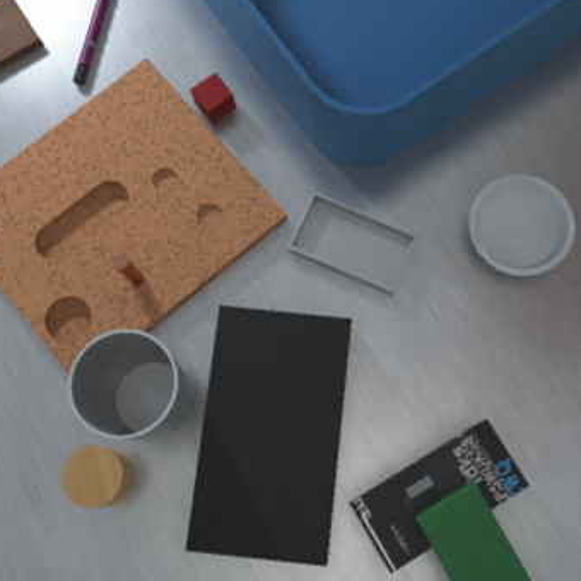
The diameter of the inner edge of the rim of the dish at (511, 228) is 6.4 centimetres.
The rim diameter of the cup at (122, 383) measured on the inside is 5.8 centimetres.
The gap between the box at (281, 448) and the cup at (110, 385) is 1.0 centimetres.
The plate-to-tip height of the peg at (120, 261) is 4.7 centimetres.
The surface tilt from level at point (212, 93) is 0°.
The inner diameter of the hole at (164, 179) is 1.7 centimetres.
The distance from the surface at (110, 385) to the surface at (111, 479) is 6.0 centimetres.
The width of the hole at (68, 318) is 3.1 centimetres.
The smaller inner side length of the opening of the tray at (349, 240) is 4.0 centimetres.
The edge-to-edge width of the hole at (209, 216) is 1.8 centimetres.
